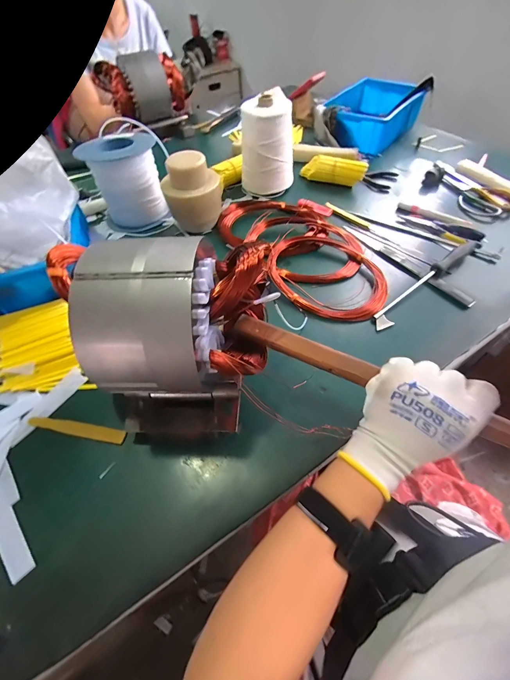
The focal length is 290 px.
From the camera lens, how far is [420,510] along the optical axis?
340 millimetres

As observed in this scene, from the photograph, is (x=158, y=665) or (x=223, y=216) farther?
(x=158, y=665)

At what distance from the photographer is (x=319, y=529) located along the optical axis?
233 mm

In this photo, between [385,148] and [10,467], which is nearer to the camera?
[10,467]

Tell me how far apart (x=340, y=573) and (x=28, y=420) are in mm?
391

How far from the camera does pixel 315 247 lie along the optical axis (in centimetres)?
56.0

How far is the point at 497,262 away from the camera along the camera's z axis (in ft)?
1.676

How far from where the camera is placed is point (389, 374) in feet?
0.852

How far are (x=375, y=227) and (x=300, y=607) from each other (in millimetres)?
600

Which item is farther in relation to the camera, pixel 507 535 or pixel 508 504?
pixel 508 504

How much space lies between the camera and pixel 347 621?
0.272 meters

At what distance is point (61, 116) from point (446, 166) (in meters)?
1.568

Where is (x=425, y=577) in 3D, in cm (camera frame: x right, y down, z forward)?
(16.0, 22.2, 27.0)

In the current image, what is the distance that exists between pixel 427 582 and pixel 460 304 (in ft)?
1.225

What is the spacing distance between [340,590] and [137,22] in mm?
1598

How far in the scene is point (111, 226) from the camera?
0.630m

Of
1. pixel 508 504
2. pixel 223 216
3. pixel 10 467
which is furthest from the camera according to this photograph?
pixel 508 504

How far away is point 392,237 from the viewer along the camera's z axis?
1.874 feet

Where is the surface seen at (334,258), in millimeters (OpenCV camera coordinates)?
(151, -156, 548)

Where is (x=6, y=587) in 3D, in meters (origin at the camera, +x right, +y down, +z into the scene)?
(-0.232, 0.232, 0.269)

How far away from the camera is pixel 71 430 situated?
0.355m

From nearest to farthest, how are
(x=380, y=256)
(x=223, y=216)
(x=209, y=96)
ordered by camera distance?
(x=380, y=256) → (x=223, y=216) → (x=209, y=96)

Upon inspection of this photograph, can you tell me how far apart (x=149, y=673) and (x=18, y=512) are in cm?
127.7
